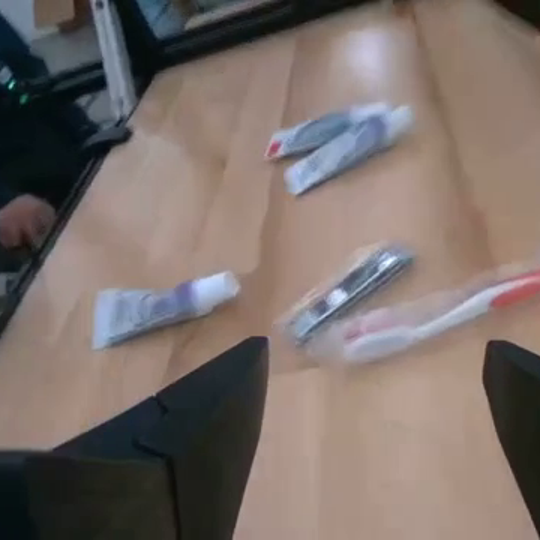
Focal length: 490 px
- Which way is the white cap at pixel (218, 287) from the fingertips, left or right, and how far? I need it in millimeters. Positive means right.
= -80
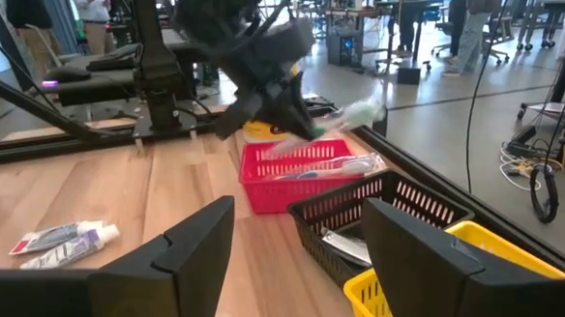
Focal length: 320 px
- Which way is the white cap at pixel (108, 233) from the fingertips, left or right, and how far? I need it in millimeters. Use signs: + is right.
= -204
